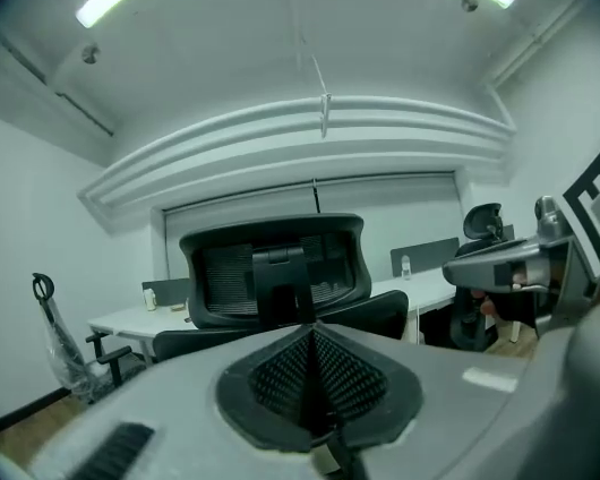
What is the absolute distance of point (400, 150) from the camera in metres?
1.395

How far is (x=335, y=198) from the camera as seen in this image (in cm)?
158.8

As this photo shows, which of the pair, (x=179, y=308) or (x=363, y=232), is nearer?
(x=179, y=308)

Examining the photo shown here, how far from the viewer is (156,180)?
1.375 meters

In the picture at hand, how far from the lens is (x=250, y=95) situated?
1.454m

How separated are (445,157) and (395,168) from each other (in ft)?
1.955

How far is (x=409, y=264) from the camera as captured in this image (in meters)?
1.140

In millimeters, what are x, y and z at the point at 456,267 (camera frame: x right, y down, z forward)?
(160, 28, 136)

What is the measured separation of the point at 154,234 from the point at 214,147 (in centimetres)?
112.9

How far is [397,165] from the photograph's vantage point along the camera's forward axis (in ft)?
4.748

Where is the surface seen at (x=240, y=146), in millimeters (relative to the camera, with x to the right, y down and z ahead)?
(-524, -824, 1362)

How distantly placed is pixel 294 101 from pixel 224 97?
115.5cm

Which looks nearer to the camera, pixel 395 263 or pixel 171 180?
pixel 395 263

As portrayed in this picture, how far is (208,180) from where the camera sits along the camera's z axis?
1494 mm

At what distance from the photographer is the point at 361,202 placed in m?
1.573

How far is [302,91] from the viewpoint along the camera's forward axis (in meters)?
1.442

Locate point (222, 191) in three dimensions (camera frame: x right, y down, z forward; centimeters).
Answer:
(-75.9, -47.3, 156.7)

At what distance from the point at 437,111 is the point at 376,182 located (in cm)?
83.9

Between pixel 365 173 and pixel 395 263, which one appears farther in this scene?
pixel 365 173

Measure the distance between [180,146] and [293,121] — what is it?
36.52 inches

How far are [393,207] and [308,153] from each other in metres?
0.968
